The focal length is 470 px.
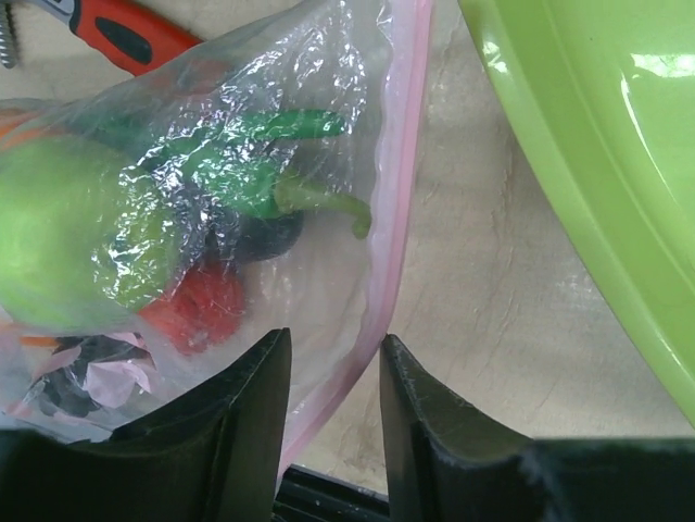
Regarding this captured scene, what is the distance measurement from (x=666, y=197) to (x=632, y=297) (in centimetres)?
7.6

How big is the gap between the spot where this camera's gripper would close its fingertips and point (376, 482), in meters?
0.183

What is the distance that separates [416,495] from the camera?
2.47 inches

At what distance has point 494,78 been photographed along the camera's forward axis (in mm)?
123

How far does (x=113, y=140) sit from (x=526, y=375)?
20.6cm

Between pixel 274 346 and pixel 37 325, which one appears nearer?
pixel 274 346

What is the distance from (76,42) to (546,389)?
1.068 feet

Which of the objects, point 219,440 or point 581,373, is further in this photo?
point 581,373

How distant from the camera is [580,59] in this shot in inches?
6.70

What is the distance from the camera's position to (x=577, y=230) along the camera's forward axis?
0.412 feet

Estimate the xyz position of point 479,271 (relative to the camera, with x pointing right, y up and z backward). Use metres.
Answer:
(0.063, -0.005, -0.223)

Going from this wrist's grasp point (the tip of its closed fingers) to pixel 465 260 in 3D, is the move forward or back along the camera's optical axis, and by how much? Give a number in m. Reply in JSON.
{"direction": "forward", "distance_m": 0.076}

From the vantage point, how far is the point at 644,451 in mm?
32

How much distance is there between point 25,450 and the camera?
0.112ft

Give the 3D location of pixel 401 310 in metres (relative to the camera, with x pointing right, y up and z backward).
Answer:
(0.028, -0.026, -0.247)

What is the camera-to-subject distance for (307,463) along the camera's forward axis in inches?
12.23

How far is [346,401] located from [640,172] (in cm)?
19.5

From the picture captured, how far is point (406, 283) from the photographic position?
0.790ft

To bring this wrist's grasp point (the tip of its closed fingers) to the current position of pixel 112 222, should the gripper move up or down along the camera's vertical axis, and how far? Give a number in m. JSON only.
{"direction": "up", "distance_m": 0.038}

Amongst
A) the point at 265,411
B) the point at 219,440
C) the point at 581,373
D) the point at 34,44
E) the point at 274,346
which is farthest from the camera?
the point at 34,44

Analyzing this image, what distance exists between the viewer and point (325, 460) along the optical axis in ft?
0.996

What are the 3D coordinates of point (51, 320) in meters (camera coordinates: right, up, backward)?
(-0.106, -0.021, -0.169)

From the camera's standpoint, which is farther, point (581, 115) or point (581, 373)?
point (581, 373)

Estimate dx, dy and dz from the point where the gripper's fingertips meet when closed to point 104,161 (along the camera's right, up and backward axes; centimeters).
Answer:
(-7.6, 5.8, -0.7)

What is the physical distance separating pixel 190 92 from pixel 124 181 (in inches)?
1.47

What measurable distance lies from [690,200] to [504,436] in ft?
0.517

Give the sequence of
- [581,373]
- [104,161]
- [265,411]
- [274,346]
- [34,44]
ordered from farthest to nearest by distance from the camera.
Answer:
[34,44] → [581,373] → [104,161] → [274,346] → [265,411]
